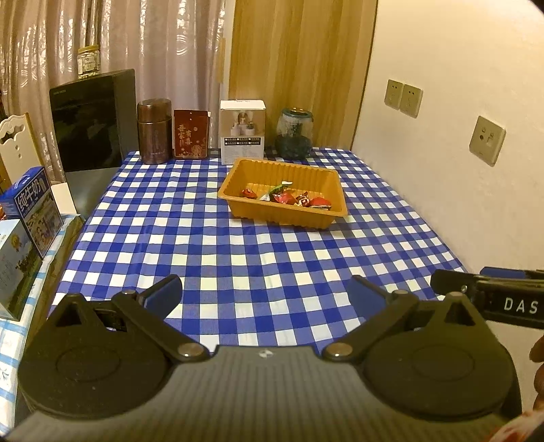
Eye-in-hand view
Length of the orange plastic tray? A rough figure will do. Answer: 27 centimeters
